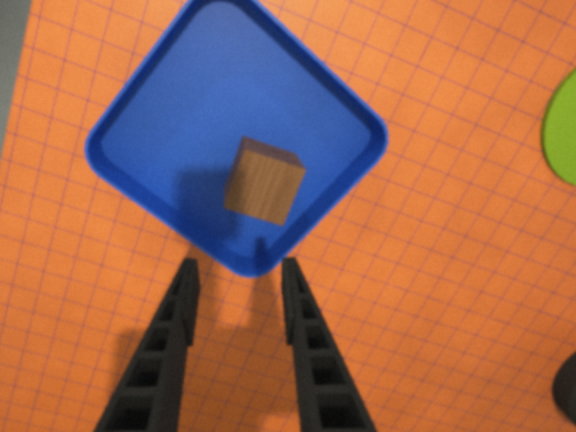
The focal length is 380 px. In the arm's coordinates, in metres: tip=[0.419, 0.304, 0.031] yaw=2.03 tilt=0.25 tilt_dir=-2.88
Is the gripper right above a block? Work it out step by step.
Block: pixel (263, 182)
Spot straight below the gripper: (236, 203)
Gap right in the picture ≈ 0.015 m
Gap up in the picture ≈ 0.012 m
Picture right, in the arm's axes = (cos(yaw), sin(yaw)) = (cos(2.03), sin(2.03)) = (-0.443, 0.896)
Picture up, in the arm's axes = (-sin(yaw), cos(yaw)) = (-0.896, -0.443)
Move = gap right × picture right + gap up × picture up = 0.015 × (-0.443, 0.896) + 0.012 × (-0.896, -0.443) = (-0.017, 0.008) m
New position = tip + move = (0.419, 0.304) + (-0.017, 0.008) = (0.402, 0.312) m
Distance to move = √((-0.017)² + 0.008²) = 0.019 m
Lined up (within 0.02 m)? 0.019 < 0.02, so yes
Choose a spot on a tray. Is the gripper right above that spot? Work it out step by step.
Tray: pixel (208, 119)
Spot straight below the gripper: (236, 203)
Gap right in the picture ≈ -0.016 m
Gap up in the picture ≈ 0.042 m
Picture right, in the arm's axes = (cos(yaw), sin(yaw)) = (cos(2.03), sin(2.03)) = (-0.443, 0.896)
Picture up, in the arm's axes = (-sin(yaw), cos(yaw)) = (-0.896, -0.443)
Move = gap right × picture right + gap up × picture up = -0.016 × (-0.443, 0.896) + 0.042 × (-0.896, -0.443) = (-0.031, -0.033) m
New position = tip + move = (0.419, 0.304) + (-0.031, -0.033) = (0.388, 0.271) m
Distance to move = √((-0.031)² + (-0.033)²) = 0.045 m
Lined up (within 0.02 m)? 0.045 ≥ 0.02, so no
